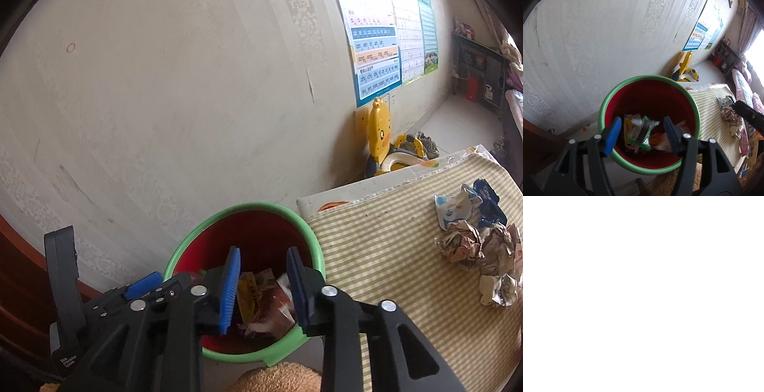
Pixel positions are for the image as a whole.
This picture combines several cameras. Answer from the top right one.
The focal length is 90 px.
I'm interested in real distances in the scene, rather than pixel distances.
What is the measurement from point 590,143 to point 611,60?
319 millimetres

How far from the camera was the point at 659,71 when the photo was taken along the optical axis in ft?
2.19

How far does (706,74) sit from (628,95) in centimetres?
168.0

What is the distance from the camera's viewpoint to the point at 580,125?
0.50 m

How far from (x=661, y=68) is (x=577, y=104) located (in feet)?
1.89

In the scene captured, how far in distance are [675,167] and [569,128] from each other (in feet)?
2.03

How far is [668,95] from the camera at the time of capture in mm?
278

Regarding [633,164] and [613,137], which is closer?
[613,137]

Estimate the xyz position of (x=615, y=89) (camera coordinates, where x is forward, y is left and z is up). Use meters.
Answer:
(0.208, 0.064, 0.012)

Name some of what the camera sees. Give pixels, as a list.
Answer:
- bed (746, 93)
- dark shelf (725, 58)

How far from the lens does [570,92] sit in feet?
0.94

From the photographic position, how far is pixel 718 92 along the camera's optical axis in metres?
0.36

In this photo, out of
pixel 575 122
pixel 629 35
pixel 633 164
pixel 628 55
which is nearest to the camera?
pixel 633 164

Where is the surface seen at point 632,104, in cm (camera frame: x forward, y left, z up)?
(31.2, 3.5, -3.3)

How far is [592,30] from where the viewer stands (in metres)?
0.18

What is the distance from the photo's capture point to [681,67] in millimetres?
680

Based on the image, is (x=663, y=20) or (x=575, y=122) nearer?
(x=663, y=20)

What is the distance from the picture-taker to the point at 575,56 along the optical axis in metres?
0.21
